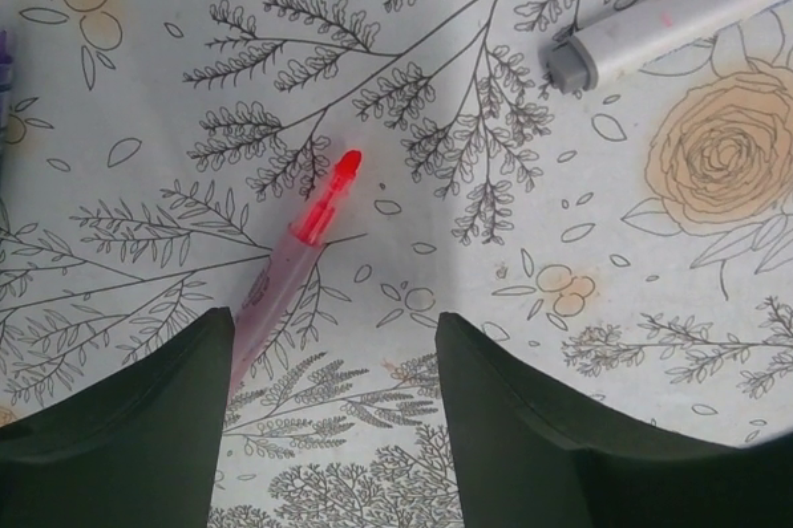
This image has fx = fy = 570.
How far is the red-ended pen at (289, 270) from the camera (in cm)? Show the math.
True size: about 1.1 cm
Endpoints: (268, 258), (304, 280)
Size in the image = sqrt((304 - 268)^2 + (280 - 258)^2) = 42 px
Depth = focal length * true size / size in the image = 570 * 1.1 / 42 = 14.9 cm
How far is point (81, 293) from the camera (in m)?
0.164
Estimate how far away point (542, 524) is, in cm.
7.1
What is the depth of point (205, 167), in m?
0.146
